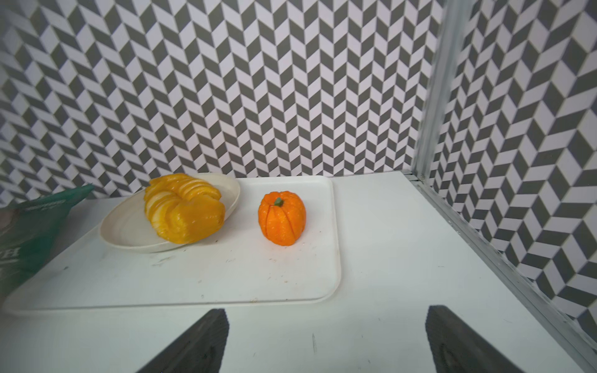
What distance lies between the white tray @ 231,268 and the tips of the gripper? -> Looks like 0.207 meters.
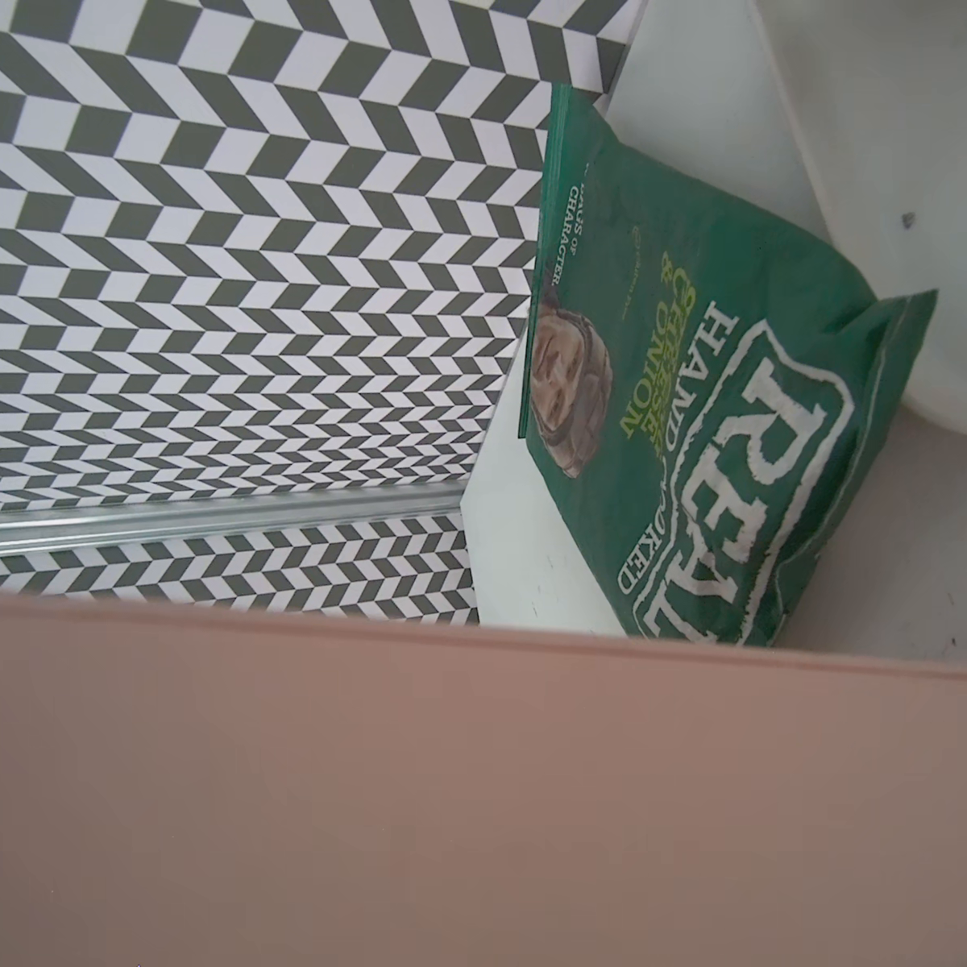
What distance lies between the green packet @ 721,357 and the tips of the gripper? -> Looks like 0.147 meters.
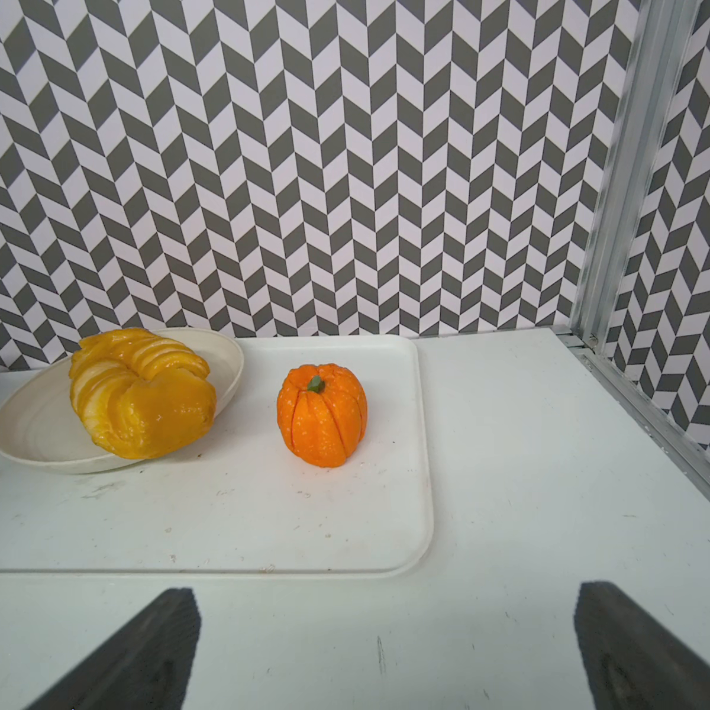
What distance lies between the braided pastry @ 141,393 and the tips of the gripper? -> Looks like 0.235 meters.
